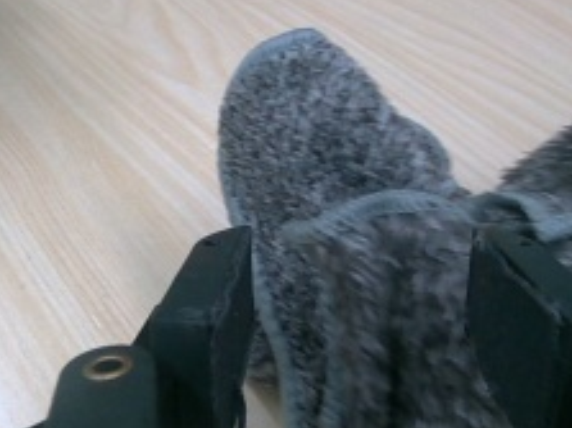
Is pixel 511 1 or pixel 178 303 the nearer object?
pixel 178 303

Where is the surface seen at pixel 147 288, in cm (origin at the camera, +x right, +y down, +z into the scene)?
(-4.7, 2.6, 19.4)

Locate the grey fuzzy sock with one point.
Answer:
[337,157]

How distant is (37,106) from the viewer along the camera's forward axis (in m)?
0.249

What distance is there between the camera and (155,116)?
9.66 inches

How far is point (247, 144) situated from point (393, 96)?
0.422ft

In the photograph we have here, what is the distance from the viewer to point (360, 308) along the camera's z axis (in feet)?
0.341

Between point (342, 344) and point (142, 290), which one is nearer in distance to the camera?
point (342, 344)

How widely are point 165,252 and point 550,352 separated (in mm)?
154

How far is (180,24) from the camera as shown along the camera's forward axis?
28.7cm

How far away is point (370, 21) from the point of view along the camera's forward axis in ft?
0.956

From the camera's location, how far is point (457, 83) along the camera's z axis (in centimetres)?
26.3

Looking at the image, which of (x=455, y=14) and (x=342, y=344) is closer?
(x=342, y=344)

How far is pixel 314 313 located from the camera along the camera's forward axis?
124mm

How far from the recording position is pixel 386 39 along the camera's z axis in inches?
11.13

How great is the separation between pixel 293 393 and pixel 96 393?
2.83 inches

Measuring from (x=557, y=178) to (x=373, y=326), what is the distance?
0.073 meters

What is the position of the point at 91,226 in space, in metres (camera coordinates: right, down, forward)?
(-0.072, 0.005, 0.210)
